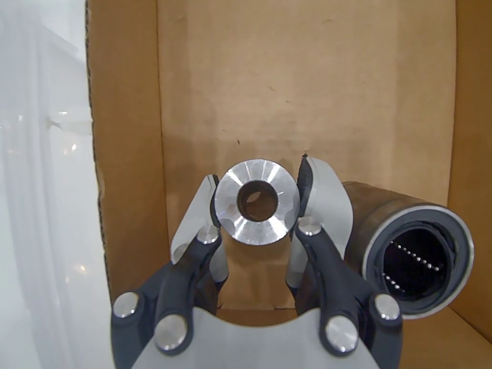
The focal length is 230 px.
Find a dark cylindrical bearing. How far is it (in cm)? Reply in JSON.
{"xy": [408, 245], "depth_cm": 10.7}
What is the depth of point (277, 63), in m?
0.146
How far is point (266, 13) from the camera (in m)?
0.141
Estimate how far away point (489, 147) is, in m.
0.129
